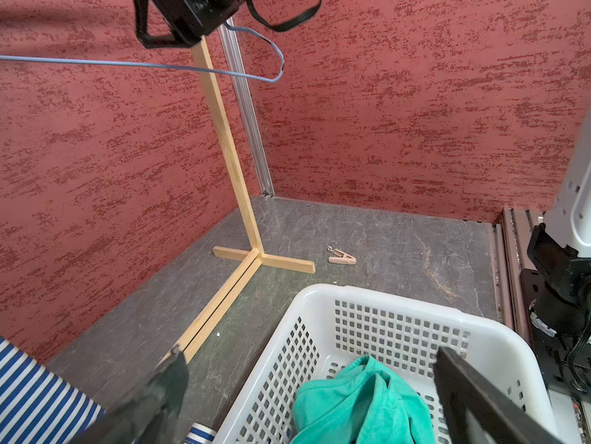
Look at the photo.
The distance from the camera to the spot at x=330, y=130 is 716 millimetres.
From the lens, the spot at x=535, y=61 is about 429 millimetres away.
Relative to the camera, the spot at x=570, y=124 sits at a depth of 443 millimetres.
The z-distance from the camera to the spot at x=217, y=154 is 757 millimetres.
The camera's distance to the spot at x=143, y=207 comes out to 603 millimetres.
Relative to the camera, the spot at x=69, y=113 sits at a depth of 474 millimetres.
The distance between the lens and the spot at x=375, y=268 is 505 millimetres.
